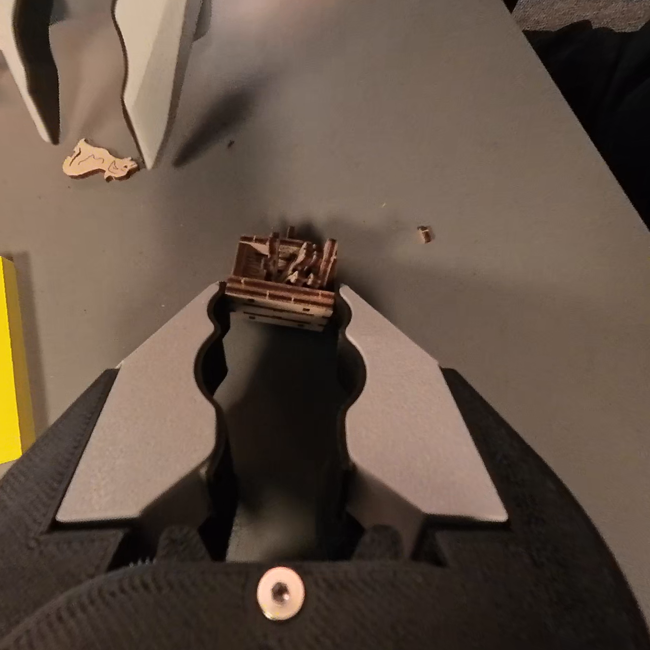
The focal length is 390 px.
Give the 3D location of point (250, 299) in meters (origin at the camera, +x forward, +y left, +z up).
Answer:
(0.122, 0.024, 0.008)

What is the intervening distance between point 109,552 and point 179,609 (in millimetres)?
16

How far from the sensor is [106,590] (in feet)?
0.15

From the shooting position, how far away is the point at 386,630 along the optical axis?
47mm

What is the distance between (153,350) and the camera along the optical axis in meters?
0.10

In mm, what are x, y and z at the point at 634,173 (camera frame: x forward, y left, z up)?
(281, -201, 99)

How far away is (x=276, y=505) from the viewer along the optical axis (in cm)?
13.1

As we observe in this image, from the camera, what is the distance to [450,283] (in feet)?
0.54

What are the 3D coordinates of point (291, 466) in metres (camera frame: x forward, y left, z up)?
(0.135, 0.012, -0.050)

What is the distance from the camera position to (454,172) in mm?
180

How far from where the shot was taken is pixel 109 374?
0.09 metres

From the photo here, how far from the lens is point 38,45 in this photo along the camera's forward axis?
5.24 inches

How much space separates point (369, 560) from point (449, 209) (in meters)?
0.15

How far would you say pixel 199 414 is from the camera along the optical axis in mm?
79
